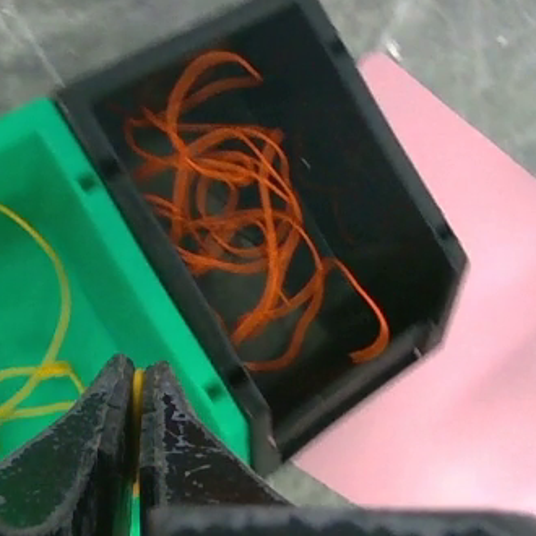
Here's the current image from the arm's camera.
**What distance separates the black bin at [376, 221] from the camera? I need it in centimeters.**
31.7cm

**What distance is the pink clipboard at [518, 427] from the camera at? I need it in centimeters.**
38.6cm

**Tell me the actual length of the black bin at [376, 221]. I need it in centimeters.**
17.7cm

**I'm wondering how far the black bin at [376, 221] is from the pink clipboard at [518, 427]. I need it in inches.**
6.4in

